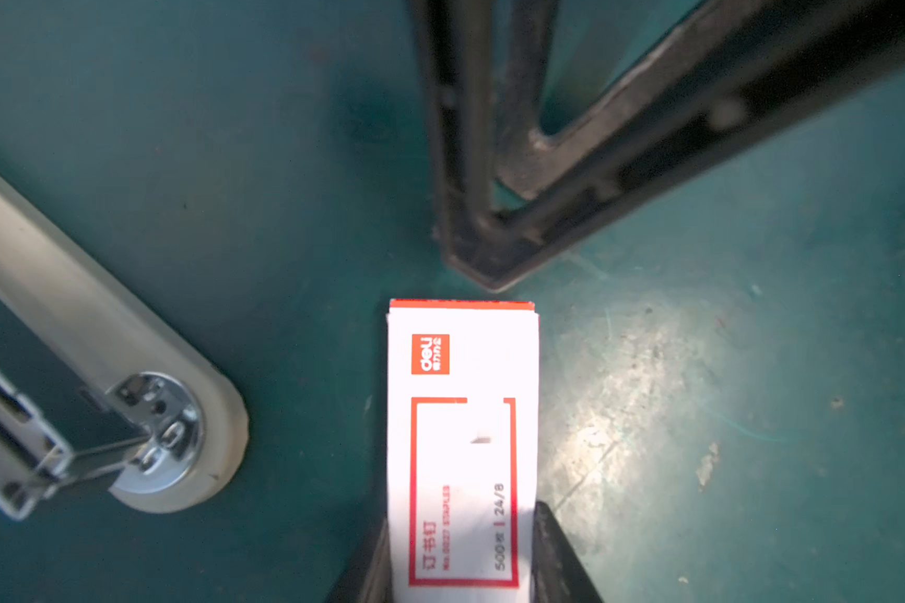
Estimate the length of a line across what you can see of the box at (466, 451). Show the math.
True span ≈ 3.6 cm
Edge pixels: (387, 451), (536, 451)
Apparent span = 536 - 387 = 149 px
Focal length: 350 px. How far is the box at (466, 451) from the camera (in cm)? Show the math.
Depth = focal length × true span / apparent span = 350 × 3.6 / 149 = 8.5 cm
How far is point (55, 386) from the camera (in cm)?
7.0
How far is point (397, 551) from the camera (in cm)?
8.0
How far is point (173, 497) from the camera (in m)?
0.086
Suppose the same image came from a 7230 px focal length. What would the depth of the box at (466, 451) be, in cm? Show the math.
Depth = focal length × true span / apparent span = 7230 × 3.6 / 149 = 174.7 cm
